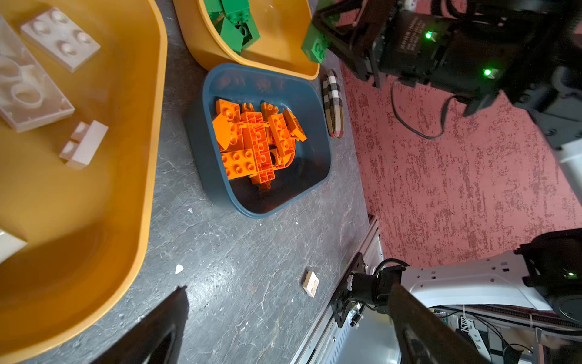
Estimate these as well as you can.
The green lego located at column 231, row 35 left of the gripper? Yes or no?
yes

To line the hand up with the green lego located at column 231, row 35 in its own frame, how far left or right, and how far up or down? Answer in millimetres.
left by 73 mm, then up by 125 mm

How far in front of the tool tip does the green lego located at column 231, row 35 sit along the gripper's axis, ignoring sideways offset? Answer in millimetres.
about 250 mm

